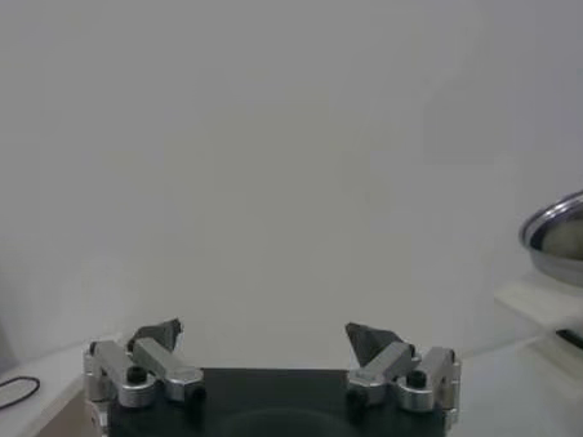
Which is at less depth: point (x=192, y=154) or point (x=582, y=201)?
=> Point (x=582, y=201)
Tell me if point (x=348, y=142) is nearer to the camera than 31 cm.
=> Nope
What depth does the camera see point (x=485, y=151) at? I need it in cm.
=> 63.9 cm
What distance is point (x=240, y=52) from the camera at? I need it in cm.
=> 64.1 cm
What's the distance between point (x=348, y=142) and point (x=559, y=27)? I need it in cm.
=> 31.3 cm
distance camera point (x=559, y=27)
I need it in cm.
=> 62.0 cm
please estimate depth for point (x=167, y=124)
I need it in cm.
=> 65.6 cm
